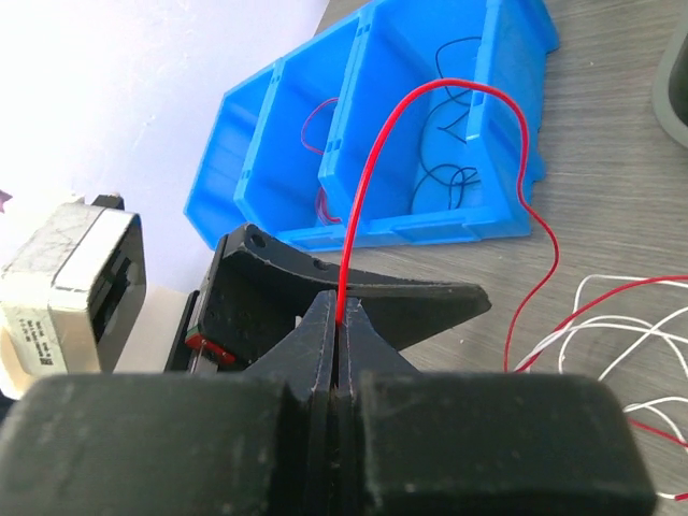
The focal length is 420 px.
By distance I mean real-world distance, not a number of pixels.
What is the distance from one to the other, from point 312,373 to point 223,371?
3.87 inches

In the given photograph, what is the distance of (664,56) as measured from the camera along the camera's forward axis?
0.255 m

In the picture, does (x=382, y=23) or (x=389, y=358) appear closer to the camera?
(x=389, y=358)

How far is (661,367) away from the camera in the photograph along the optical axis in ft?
0.838

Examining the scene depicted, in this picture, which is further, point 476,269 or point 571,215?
point 476,269

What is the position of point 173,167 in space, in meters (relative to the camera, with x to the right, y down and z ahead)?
(-0.298, -0.156, 0.725)

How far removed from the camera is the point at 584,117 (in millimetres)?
345

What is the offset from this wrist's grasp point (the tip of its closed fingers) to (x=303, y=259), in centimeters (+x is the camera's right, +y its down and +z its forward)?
(-1.7, -1.7, 4.7)

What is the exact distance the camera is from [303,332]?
10.5 cm

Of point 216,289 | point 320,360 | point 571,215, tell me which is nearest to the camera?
point 320,360

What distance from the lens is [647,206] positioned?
0.952ft

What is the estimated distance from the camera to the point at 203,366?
0.156 metres

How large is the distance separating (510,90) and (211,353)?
28.7 centimetres

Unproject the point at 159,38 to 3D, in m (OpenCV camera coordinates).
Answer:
(-0.298, -0.351, 0.668)

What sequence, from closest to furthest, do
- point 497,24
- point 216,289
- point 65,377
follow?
1. point 65,377
2. point 216,289
3. point 497,24

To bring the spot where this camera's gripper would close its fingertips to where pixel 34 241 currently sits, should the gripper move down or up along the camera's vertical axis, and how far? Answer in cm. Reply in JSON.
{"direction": "up", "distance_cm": 2.3}

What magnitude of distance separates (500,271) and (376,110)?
0.643 feet

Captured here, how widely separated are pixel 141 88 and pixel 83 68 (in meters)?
0.081

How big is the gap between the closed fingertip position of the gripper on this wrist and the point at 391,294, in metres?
0.050

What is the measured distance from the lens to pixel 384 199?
415mm

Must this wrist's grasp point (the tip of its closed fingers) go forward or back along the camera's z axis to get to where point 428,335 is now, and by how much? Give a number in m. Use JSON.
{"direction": "forward", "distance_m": 0.064}

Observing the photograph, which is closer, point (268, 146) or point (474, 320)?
point (474, 320)

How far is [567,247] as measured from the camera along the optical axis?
0.320m

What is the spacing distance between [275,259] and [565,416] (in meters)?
0.161

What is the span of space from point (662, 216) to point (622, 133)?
0.251 feet

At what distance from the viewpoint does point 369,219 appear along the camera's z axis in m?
0.399

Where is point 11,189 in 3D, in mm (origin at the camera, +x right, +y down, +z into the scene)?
(-479, -97, 596)
